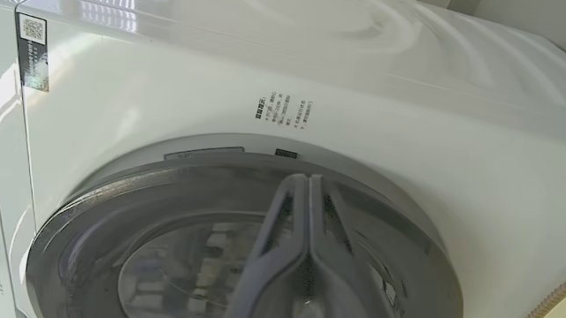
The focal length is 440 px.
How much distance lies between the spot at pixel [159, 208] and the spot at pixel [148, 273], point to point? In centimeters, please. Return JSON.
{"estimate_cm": 11.6}
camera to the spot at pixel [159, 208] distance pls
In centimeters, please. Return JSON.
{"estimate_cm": 39.2}
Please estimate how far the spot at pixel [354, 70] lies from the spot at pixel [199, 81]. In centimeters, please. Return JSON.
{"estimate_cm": 13.3}
